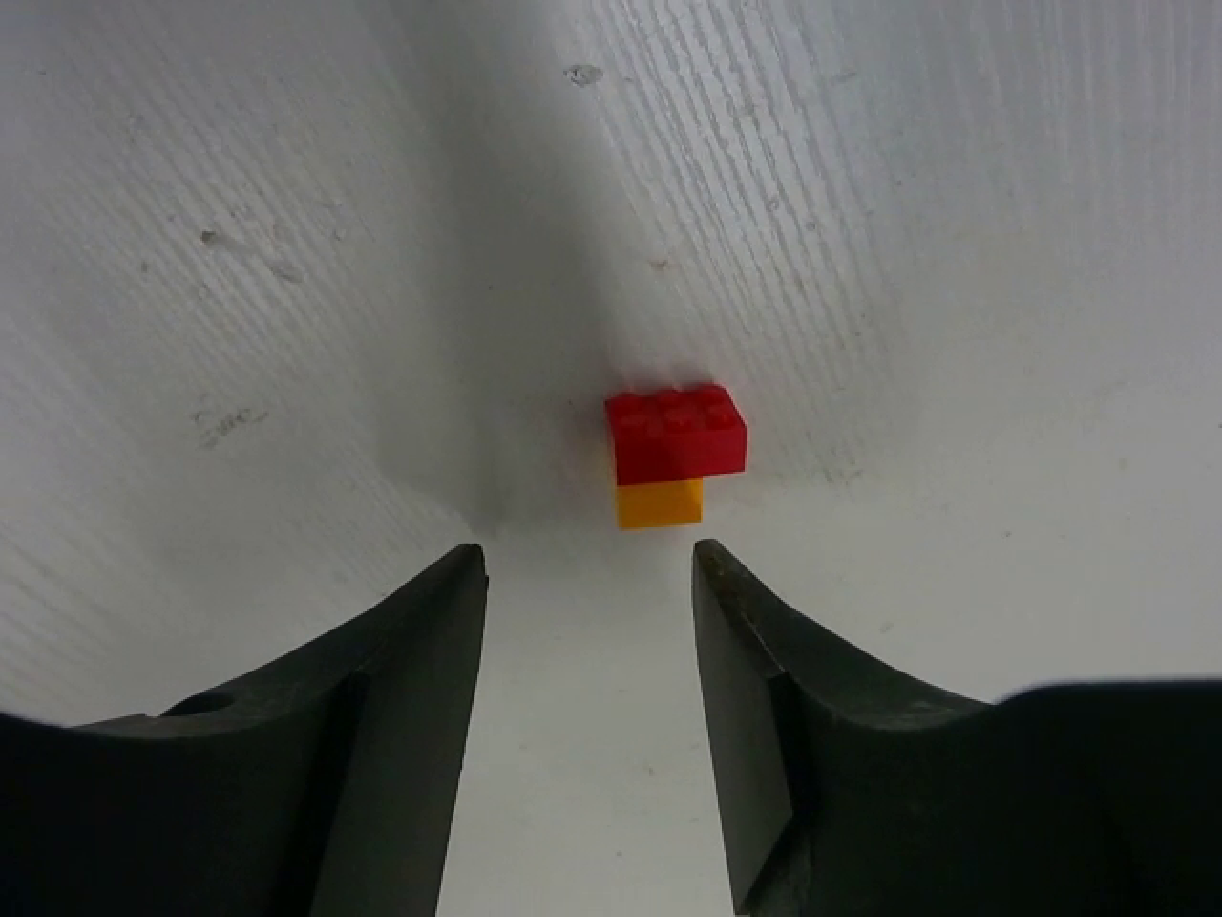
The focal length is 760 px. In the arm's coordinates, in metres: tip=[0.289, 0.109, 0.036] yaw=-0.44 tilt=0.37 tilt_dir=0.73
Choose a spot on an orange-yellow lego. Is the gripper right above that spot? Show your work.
Orange-yellow lego: at (661, 503)
Spot straight below the gripper: (581, 525)
Error right in the picture ≈ 0.014 m
Error up in the picture ≈ 0.014 m
Picture right, in the arm's axes = (cos(yaw), sin(yaw)) = (cos(-0.44), sin(-0.44)) = (0.905, -0.426)
Picture up, in the arm's axes = (-sin(yaw), cos(yaw)) = (0.426, 0.905)
Move = error right × picture right + error up × picture up = 0.014 × (0.905, -0.426) + 0.014 × (0.426, 0.905) = (0.019, 0.007) m
New position = tip + move = (0.289, 0.109) + (0.019, 0.007) = (0.308, 0.116) m
Distance to move = √(0.019² + 0.007²) = 0.02025 m
Lined up (within 0.02 m)? 0.02025 ≥ 0.02, so no
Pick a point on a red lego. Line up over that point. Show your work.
Red lego: at (676, 430)
Spot straight below the gripper: (581, 525)
Error right in the picture ≈ 0.017 m
Error up in the picture ≈ 0.030 m
Picture right, in the arm's axes = (cos(yaw), sin(yaw)) = (cos(-0.44), sin(-0.44)) = (0.905, -0.426)
Picture up, in the arm's axes = (-sin(yaw), cos(yaw)) = (0.426, 0.905)
Move = error right × picture right + error up × picture up = 0.017 × (0.905, -0.426) + 0.030 × (0.426, 0.905) = (0.028, 0.020) m
New position = tip + move = (0.289, 0.109) + (0.028, 0.020) = (0.317, 0.129) m
Distance to move = √(0.028² + 0.020²) = 0.034 m
Lined up before moving (within 0.02 m)? 0.034 ≥ 0.02, so no
